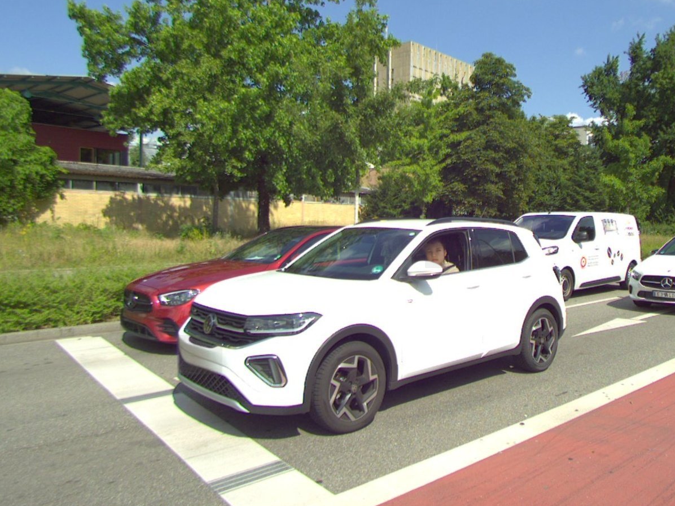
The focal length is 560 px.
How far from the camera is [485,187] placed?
31.9 metres

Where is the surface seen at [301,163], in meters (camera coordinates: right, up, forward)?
(-1.03, 2.61, 17.08)

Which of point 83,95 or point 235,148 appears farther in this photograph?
point 83,95

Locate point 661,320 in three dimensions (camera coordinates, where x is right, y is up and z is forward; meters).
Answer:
(5.18, -1.05, 8.49)

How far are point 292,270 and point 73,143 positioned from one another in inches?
1981

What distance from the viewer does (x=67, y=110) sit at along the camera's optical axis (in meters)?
52.7

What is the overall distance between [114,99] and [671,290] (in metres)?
22.4

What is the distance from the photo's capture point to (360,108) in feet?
37.3

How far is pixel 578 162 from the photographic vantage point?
48.8 metres

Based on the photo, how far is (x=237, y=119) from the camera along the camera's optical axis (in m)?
16.9

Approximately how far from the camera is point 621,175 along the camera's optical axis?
20.6 meters

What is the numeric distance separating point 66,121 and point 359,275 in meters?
60.3

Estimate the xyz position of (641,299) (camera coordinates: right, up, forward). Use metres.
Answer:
(5.66, -0.83, 9.91)

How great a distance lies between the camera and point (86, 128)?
50.2 meters

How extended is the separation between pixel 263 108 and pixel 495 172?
2089 cm

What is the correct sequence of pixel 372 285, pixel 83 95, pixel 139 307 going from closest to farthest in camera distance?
pixel 372 285 < pixel 139 307 < pixel 83 95

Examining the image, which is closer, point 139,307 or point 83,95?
point 139,307

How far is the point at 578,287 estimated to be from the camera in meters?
11.5

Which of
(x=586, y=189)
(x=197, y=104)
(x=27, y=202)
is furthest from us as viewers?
(x=586, y=189)

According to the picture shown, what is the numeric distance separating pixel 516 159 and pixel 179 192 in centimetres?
1897

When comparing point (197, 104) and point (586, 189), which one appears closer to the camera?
point (197, 104)

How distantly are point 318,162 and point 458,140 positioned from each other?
1809 cm

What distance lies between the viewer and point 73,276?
890 cm
